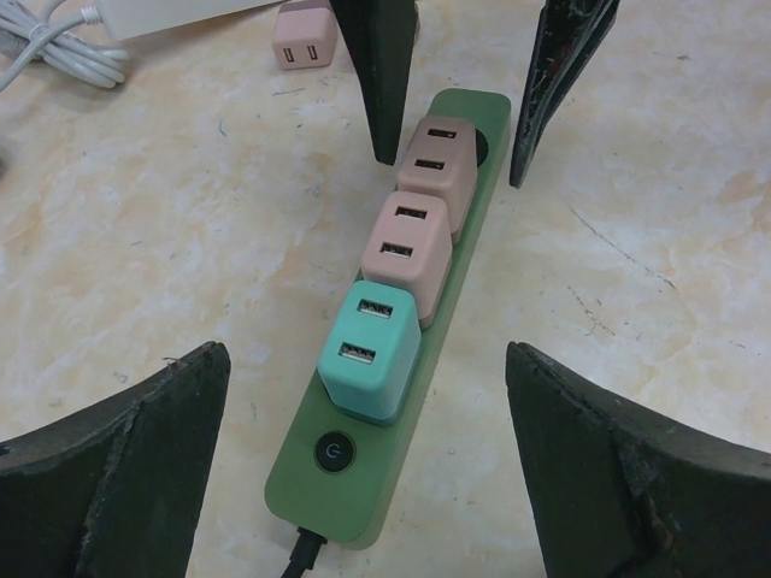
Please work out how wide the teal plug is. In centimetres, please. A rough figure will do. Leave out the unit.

3

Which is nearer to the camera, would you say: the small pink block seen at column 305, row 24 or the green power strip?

green power strip

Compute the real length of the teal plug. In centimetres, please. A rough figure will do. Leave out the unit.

5

